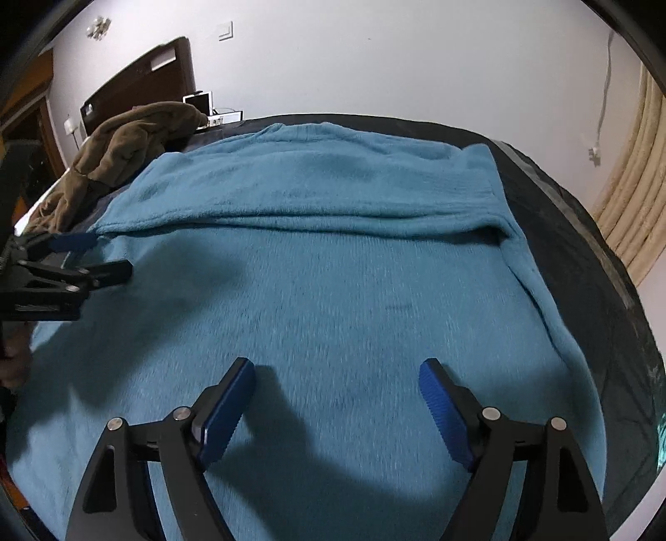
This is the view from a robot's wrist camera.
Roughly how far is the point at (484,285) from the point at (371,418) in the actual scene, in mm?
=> 115 mm
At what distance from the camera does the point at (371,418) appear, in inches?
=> 4.1 in.
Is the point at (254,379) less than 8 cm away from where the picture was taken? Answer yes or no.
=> No.
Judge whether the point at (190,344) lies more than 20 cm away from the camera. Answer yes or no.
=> No.
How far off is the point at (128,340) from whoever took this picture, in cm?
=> 12.3 cm.
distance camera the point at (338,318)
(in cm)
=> Maybe 13.7 cm.
